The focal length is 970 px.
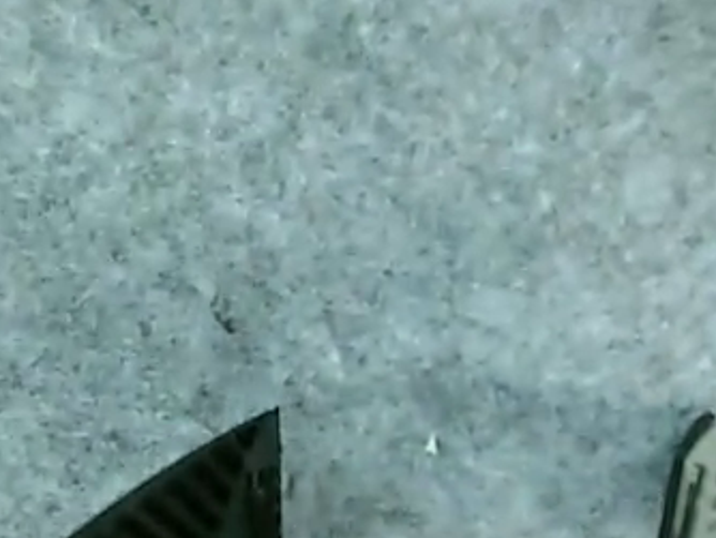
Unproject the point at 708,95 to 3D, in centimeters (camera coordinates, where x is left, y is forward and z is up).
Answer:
(-4.4, 12.7, 2.2)

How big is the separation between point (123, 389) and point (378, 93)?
58 millimetres

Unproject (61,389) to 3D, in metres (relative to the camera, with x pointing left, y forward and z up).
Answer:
(0.045, 0.146, -0.018)

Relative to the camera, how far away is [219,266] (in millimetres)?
138

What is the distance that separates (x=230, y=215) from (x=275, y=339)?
0.02 meters

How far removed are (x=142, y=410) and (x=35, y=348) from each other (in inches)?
0.73

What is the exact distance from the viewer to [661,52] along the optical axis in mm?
125

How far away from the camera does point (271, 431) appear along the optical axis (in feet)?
0.41

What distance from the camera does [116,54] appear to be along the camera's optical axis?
5.12 inches

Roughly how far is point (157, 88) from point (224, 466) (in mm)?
51

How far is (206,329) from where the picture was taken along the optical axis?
0.464 ft

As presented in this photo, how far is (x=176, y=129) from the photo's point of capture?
0.13 m

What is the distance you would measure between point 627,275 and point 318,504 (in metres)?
0.06

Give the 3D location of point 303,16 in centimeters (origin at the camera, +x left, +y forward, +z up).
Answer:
(0.7, 12.7, 3.3)

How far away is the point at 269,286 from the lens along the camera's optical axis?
13.9 centimetres

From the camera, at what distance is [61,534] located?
0.15 m

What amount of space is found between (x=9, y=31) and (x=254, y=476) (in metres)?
0.07

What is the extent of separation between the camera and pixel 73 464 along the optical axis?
0.15m
